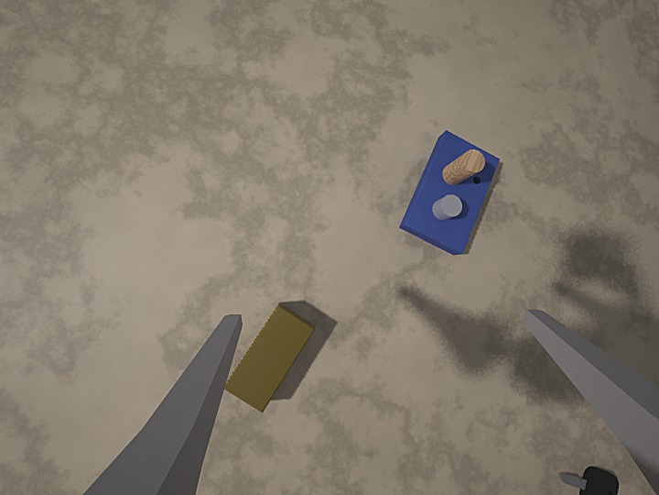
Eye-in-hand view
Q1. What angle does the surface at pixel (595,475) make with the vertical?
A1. 88 degrees

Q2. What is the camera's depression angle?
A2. 80 degrees

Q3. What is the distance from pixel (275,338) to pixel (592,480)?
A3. 26.2 centimetres

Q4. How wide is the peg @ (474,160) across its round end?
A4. 1.6 centimetres

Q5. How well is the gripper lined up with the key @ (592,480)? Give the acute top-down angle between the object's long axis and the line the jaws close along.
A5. 21 degrees

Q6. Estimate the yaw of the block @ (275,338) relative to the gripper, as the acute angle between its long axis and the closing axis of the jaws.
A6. 56 degrees

